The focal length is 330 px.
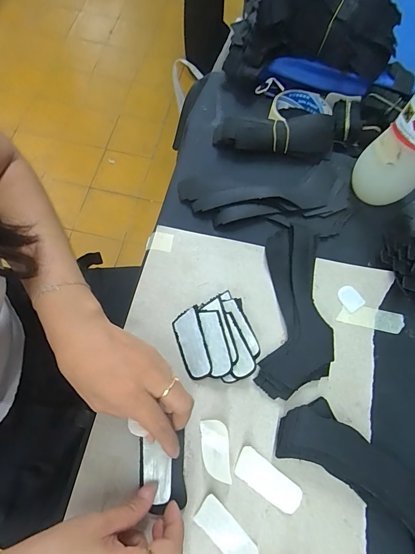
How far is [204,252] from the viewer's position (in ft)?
1.291

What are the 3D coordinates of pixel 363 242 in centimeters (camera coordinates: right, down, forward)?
(18.6, -4.0, 40.2)

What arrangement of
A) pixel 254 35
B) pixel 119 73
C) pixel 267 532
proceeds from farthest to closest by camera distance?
1. pixel 119 73
2. pixel 254 35
3. pixel 267 532

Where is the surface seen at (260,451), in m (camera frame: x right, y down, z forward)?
(0.052, 0.171, 0.313)

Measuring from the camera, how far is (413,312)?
37.4cm

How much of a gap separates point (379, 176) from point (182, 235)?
234 millimetres

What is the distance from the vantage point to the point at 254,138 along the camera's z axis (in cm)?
43.6

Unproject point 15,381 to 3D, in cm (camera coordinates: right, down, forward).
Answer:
(-20.7, 11.2, 33.9)

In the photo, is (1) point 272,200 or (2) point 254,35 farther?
(2) point 254,35

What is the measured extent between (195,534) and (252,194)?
1.195 ft

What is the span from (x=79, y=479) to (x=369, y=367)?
12.32 inches

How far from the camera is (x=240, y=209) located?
1.346 feet

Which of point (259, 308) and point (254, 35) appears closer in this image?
point (259, 308)

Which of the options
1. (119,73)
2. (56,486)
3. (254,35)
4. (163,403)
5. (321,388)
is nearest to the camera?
(163,403)

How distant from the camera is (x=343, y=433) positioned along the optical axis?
293mm

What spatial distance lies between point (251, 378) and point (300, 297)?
4.14 inches

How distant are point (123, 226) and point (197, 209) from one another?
3.454 ft

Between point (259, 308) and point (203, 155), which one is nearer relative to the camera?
point (259, 308)

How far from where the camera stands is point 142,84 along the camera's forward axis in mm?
1563

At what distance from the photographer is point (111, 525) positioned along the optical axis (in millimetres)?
237

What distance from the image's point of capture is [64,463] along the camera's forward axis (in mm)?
393

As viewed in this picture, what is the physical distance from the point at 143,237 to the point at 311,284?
109.5cm

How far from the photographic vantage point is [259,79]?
1.710 feet
